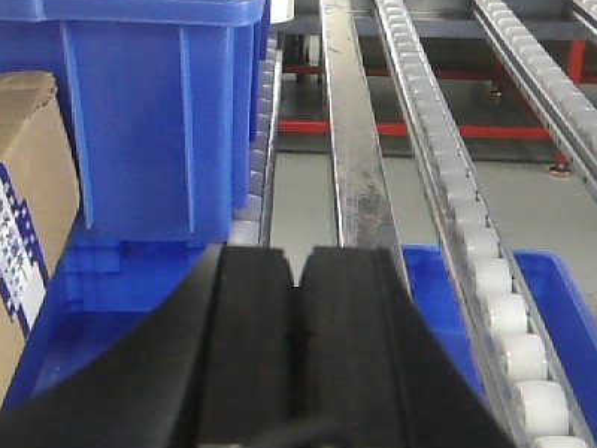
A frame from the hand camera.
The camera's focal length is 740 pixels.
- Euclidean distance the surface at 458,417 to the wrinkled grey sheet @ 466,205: Not visible
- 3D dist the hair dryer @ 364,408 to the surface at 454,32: Hair dryer not found
- large blue bin position in the image: 73,6
